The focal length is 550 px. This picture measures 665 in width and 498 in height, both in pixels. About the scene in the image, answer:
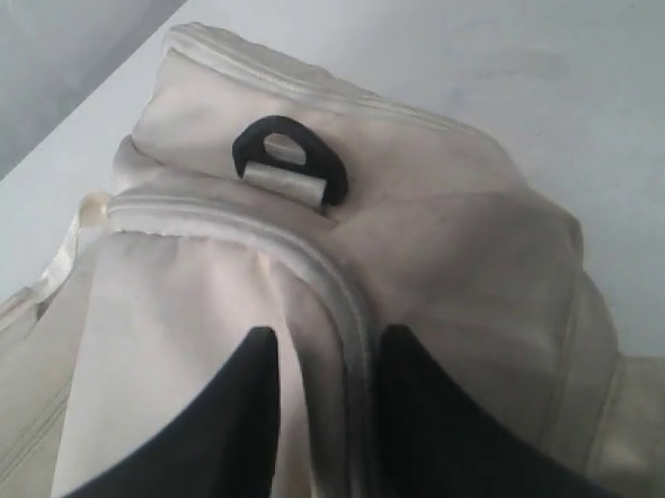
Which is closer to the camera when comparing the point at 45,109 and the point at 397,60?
the point at 397,60

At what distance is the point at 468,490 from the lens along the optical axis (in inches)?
2.54

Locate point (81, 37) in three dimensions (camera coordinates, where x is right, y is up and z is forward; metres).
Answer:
(-0.269, 0.227, 0.584)

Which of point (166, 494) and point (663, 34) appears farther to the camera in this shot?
point (663, 34)

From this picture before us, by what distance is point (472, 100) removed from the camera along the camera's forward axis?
16.28 inches

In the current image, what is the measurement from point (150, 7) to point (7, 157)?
238 millimetres

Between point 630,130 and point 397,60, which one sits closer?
point 630,130

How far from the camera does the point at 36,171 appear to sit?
1.685 feet

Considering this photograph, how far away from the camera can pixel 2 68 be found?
1.745ft

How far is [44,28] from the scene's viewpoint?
0.550 metres

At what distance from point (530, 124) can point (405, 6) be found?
0.649ft

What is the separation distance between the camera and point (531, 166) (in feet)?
1.189

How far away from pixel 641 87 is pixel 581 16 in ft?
0.307

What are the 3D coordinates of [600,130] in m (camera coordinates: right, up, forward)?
(0.176, 0.078, 0.368)

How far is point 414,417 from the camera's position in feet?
0.281

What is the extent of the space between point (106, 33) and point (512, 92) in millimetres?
450

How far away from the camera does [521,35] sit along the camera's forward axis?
446 millimetres

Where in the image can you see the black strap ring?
(290, 159)
